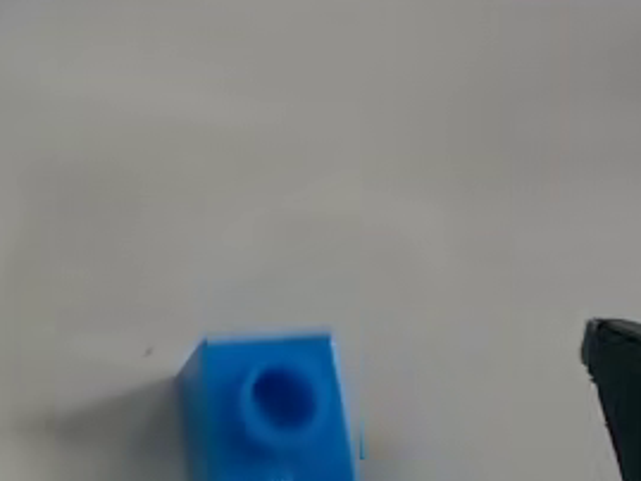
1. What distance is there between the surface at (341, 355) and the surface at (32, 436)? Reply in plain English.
The actual distance between the surface at (341, 355) and the surface at (32, 436) is close to 42 millimetres.
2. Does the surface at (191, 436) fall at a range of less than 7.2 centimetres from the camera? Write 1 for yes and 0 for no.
0
